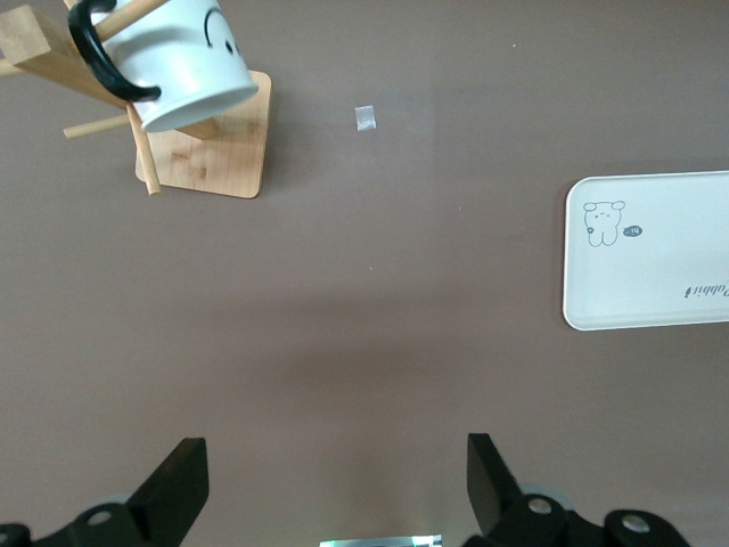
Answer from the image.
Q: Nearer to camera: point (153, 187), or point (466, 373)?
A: point (153, 187)
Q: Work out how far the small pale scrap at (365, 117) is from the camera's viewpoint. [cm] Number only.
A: 57.9
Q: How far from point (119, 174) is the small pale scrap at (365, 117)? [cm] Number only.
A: 33.3
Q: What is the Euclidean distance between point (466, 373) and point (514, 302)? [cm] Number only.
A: 12.5
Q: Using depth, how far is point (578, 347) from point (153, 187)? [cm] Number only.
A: 59.5
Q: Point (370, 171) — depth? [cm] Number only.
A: 59.2
